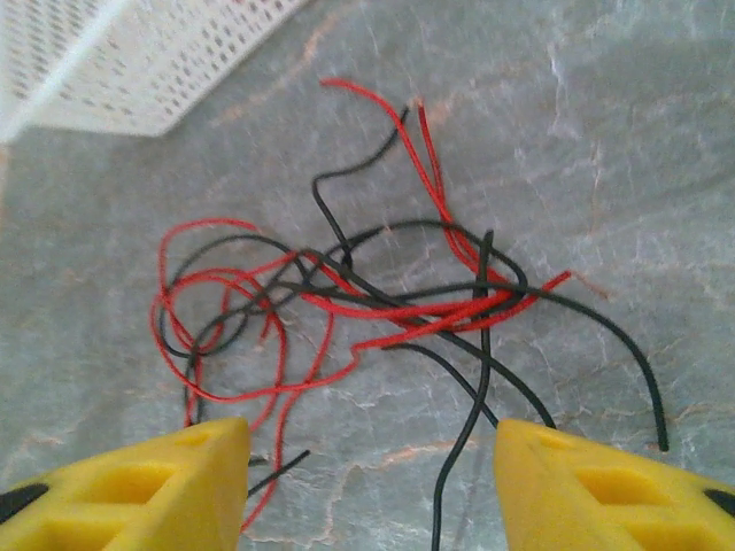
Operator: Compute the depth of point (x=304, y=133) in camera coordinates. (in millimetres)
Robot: 288
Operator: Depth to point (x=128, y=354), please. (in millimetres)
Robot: 356
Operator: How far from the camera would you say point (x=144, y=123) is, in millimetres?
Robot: 331
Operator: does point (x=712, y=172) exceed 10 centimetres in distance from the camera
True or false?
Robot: True
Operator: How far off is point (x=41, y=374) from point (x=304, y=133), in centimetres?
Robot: 35.4
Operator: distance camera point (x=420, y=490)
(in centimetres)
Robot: 22.0
